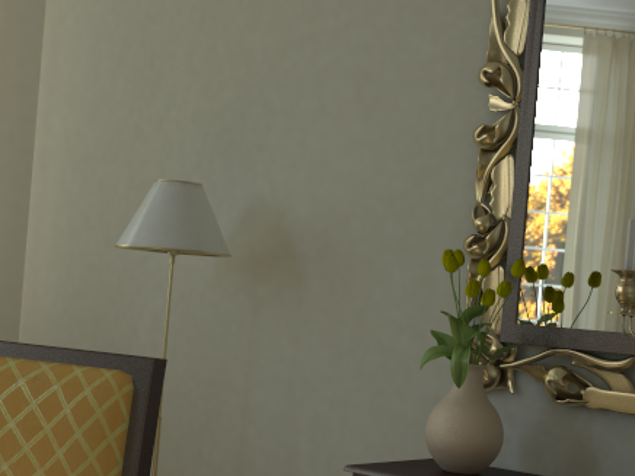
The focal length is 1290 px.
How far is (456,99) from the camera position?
3.97m

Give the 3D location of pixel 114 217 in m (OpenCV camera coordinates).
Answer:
(-0.76, -0.08, 4.81)

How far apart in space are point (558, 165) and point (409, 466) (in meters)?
0.94

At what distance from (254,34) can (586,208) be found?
55.8 inches

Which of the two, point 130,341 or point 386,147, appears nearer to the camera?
point 386,147

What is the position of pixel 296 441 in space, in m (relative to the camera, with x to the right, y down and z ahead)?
(-0.07, 0.67, 4.21)

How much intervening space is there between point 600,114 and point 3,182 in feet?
8.19

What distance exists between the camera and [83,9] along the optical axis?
5.01 metres

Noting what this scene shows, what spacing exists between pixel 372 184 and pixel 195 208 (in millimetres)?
563

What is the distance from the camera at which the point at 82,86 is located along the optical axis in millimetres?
4978

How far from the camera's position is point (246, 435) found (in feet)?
14.2

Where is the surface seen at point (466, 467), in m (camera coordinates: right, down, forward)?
(0.40, 0.62, 3.46)

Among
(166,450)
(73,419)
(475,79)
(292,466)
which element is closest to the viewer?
(73,419)

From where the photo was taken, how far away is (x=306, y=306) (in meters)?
4.24

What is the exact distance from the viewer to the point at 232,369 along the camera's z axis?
4.40m

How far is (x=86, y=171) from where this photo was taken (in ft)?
16.1

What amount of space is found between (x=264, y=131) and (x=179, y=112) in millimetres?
407

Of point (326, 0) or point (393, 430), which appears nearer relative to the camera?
point (393, 430)

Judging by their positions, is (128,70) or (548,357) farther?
(128,70)

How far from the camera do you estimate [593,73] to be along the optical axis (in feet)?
12.0

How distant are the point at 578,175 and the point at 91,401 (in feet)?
6.47

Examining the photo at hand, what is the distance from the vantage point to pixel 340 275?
4170 millimetres

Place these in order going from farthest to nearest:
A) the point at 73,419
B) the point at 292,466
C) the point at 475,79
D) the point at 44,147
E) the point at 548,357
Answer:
the point at 44,147 > the point at 292,466 > the point at 475,79 > the point at 548,357 > the point at 73,419
